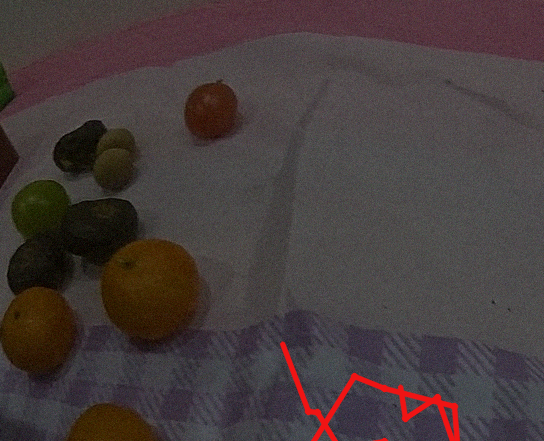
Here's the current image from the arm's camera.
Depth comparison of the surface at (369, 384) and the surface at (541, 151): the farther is the surface at (541, 151).
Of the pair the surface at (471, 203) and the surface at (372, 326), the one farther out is the surface at (471, 203).
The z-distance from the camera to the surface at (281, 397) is 13.5 centimetres.
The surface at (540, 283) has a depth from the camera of 15.4 centimetres.
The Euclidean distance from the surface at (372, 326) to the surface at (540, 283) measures 7.2 centimetres.
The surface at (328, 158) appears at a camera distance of 22.3 centimetres.
